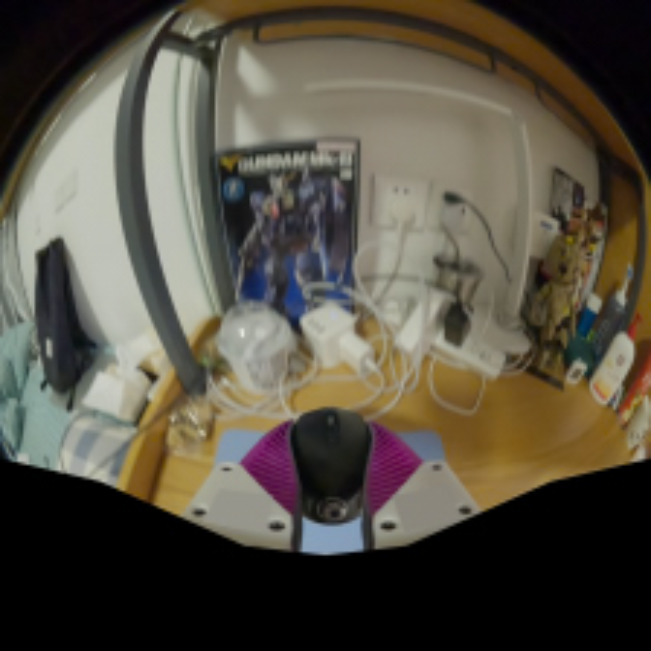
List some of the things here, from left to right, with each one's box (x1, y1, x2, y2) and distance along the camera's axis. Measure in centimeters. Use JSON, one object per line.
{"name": "Gundam model box", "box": [215, 140, 360, 328], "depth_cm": 31.1}
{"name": "blue mouse pad", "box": [215, 430, 445, 555], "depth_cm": 26.8}
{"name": "clear plastic container", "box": [218, 302, 296, 395], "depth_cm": 29.6}
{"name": "white power adapter", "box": [299, 302, 355, 369], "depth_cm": 35.4}
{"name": "white power adapter", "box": [340, 331, 375, 378], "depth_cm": 33.6}
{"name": "white charging cable", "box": [352, 218, 410, 305], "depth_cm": 47.1}
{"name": "white wall socket", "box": [372, 174, 430, 230], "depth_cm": 35.6}
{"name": "white power adapter", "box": [395, 291, 453, 357], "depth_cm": 31.8}
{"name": "white wall socket", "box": [430, 192, 471, 235], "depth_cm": 36.1}
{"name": "white power strip", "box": [433, 326, 506, 381], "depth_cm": 32.9}
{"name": "black plug", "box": [445, 299, 471, 346], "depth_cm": 31.3}

